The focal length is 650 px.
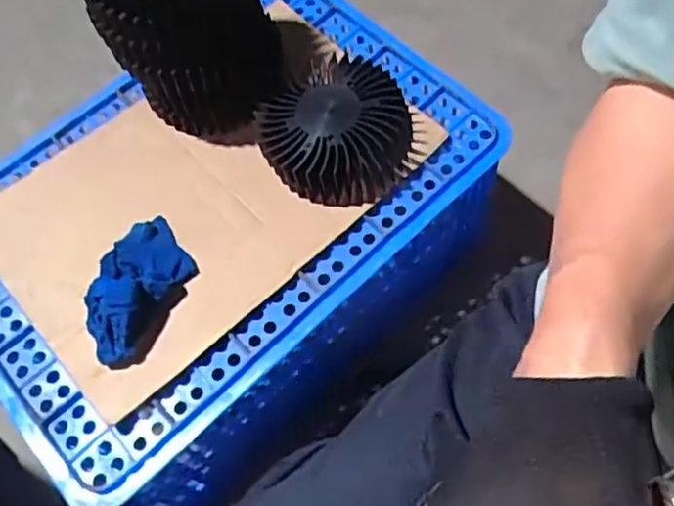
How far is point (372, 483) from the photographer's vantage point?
0.448m

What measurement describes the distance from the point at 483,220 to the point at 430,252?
3.40 inches

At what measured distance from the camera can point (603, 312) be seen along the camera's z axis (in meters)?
0.243

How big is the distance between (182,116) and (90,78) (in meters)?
0.464

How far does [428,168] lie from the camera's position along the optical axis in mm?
709

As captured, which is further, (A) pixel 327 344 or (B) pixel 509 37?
(B) pixel 509 37

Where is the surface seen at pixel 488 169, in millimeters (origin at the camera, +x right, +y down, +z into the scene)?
(169, -93, 721)

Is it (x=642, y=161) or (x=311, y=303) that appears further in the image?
(x=311, y=303)

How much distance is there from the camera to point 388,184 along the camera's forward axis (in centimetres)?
69.5

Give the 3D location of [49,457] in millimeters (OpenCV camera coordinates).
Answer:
(-264, 187, 617)

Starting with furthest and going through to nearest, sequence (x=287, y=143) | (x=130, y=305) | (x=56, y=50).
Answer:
(x=56, y=50), (x=287, y=143), (x=130, y=305)

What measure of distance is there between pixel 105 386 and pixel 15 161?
0.297 meters

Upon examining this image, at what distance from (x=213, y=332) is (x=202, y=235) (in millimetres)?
107

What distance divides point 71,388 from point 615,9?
1.837 feet

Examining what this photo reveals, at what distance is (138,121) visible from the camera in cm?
74.7

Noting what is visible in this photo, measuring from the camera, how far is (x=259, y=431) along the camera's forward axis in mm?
734

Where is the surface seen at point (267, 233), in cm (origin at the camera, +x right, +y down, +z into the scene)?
(-7.4, -2.1, 69.7)

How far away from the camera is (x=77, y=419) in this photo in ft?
2.047

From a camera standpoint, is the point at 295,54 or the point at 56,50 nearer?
the point at 295,54

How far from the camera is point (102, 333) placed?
62.5 centimetres

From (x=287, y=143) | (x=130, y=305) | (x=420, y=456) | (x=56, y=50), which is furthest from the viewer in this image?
(x=56, y=50)

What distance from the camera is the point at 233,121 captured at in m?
0.729

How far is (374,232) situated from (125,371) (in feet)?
0.920
